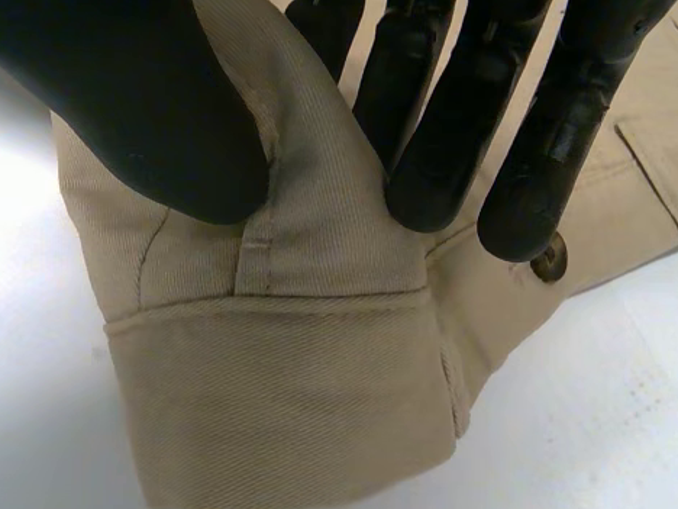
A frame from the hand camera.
| the point at (148, 280) vs the point at (641, 315) farther | The point at (641, 315) |
| camera range to the point at (326, 170) | 116 millimeters |
| measured depth of the point at (302, 431) | 119 millimeters |
| depth reading for the point at (656, 450) | 192 millimeters |
| the point at (158, 495) observed depth | 125 millimeters |
| 3D distance between the point at (167, 328) and the point at (641, 315) | 182 millimeters |
